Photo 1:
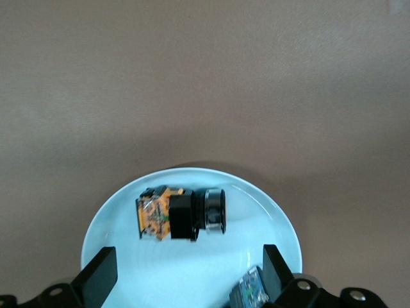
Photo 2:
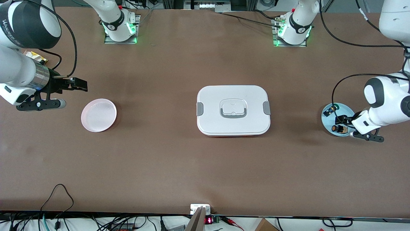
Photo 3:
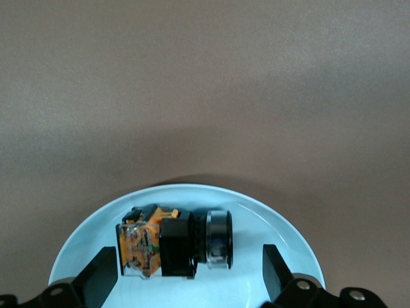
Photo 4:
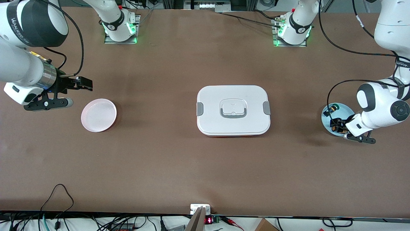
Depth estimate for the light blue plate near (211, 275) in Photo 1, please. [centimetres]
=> 22.9
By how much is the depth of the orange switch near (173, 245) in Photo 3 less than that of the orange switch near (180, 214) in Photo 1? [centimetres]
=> 4.4
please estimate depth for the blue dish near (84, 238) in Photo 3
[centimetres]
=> 16.2
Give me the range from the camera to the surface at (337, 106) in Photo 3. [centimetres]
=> 15.8
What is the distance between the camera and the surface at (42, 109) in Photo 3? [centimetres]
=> 15.8
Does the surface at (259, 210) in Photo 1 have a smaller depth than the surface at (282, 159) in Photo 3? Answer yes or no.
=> No
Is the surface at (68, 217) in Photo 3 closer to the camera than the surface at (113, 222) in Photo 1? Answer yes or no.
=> Yes
